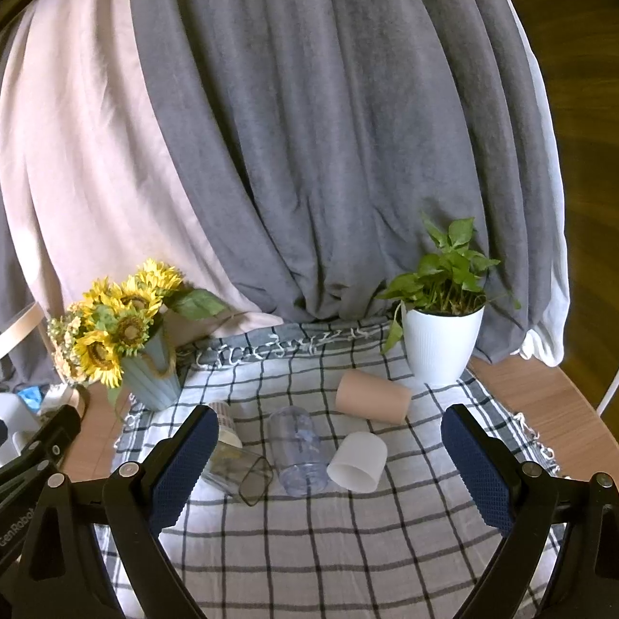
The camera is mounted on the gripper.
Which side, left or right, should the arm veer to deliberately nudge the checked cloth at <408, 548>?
Right

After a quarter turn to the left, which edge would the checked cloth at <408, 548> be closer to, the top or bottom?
Top

